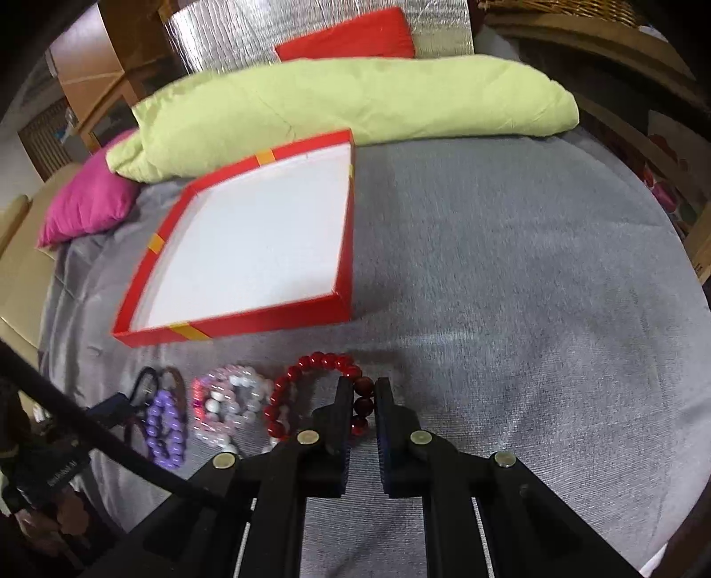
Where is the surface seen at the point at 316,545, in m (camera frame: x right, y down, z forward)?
(-0.025, 0.130, 0.110)

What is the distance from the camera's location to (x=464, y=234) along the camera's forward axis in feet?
0.654

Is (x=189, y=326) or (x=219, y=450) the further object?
(x=189, y=326)

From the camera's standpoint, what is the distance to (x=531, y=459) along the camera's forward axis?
0.357 feet

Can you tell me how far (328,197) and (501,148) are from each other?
0.230m

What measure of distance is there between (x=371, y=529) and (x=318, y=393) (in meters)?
0.086

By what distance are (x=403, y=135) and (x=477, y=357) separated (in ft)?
0.963

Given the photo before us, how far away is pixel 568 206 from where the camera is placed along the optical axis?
19.5 cm

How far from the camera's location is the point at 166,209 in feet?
1.375

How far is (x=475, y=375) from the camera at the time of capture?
141 millimetres

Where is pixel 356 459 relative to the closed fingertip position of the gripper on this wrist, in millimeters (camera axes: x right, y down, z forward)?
(-3, 42, 3)

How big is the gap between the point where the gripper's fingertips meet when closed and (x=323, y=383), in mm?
38

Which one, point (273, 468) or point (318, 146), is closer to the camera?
point (273, 468)

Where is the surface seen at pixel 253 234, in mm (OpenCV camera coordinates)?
(-105, -78, 248)

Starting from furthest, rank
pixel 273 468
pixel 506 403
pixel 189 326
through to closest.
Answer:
1. pixel 189 326
2. pixel 506 403
3. pixel 273 468

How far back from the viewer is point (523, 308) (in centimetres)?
15.6

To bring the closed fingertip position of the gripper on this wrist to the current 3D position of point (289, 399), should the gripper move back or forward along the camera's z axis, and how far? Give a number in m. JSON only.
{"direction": "forward", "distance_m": 0.026}

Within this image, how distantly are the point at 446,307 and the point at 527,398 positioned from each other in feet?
0.250

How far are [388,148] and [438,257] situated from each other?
0.664ft

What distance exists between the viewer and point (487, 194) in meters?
0.220

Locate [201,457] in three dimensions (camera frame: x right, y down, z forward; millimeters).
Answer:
(-111, 101, 148)

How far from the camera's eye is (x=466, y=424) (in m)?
0.128

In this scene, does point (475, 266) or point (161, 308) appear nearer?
point (475, 266)

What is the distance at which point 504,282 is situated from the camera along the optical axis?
0.555 feet

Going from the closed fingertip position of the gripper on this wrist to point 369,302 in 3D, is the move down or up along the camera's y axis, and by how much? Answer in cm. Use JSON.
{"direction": "up", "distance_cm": 4.4}

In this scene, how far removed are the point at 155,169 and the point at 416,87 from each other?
47.6 centimetres

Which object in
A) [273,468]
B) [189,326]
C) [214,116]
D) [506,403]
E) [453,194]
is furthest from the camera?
[214,116]
